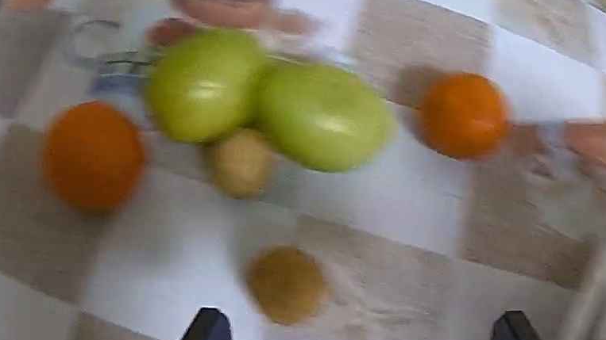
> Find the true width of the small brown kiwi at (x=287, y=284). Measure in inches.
1.0 inches
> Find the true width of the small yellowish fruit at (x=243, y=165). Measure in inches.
1.0 inches
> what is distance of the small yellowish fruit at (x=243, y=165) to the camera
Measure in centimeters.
16.8 centimeters
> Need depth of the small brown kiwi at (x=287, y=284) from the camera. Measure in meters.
0.153 meters
